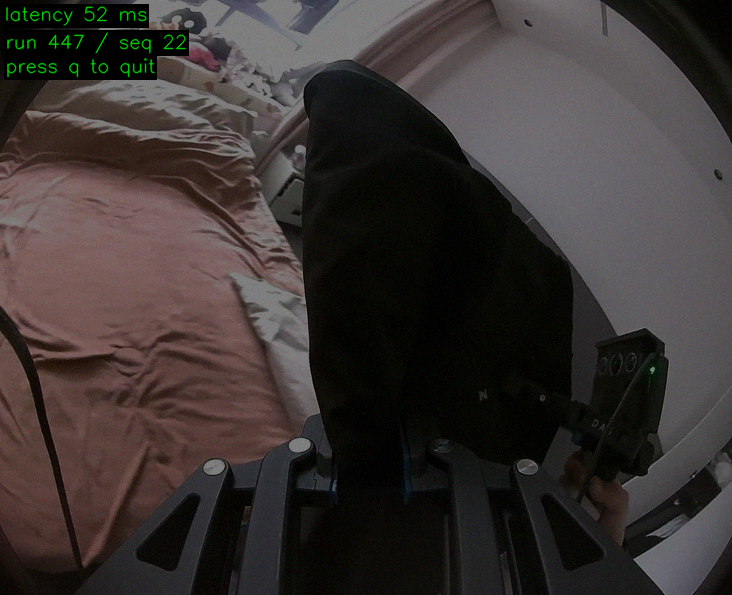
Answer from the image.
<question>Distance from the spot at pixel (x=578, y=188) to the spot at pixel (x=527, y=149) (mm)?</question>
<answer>338 millimeters</answer>
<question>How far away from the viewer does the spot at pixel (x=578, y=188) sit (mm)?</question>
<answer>991 millimeters</answer>
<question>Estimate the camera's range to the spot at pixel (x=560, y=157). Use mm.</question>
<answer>1022 millimeters</answer>
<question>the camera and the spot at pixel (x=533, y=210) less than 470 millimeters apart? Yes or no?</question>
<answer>no</answer>
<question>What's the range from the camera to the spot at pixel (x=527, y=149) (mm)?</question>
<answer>1112 millimeters</answer>
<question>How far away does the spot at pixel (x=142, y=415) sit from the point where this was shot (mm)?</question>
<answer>284 millimeters</answer>
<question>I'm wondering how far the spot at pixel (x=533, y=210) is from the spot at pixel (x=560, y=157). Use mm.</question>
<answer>365 millimeters</answer>
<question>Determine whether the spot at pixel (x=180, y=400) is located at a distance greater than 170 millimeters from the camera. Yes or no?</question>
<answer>yes</answer>
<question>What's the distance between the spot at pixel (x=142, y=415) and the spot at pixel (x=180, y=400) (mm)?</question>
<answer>69 millimeters</answer>
